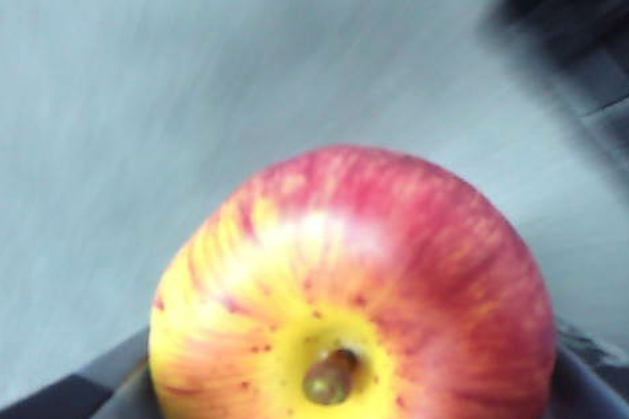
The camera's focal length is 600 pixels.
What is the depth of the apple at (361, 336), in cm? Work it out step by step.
Real size ≈ 6.3 cm
Opposite edges: (150, 336), (554, 336)
Size in pixels = 554 − 150 = 404 px
Distance from the camera = focal length × real size ÷ size in pixels = 600 × 6.3 ÷ 404 = 9.4 cm
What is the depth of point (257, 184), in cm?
9.6
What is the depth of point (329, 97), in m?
0.315
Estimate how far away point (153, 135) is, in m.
0.306
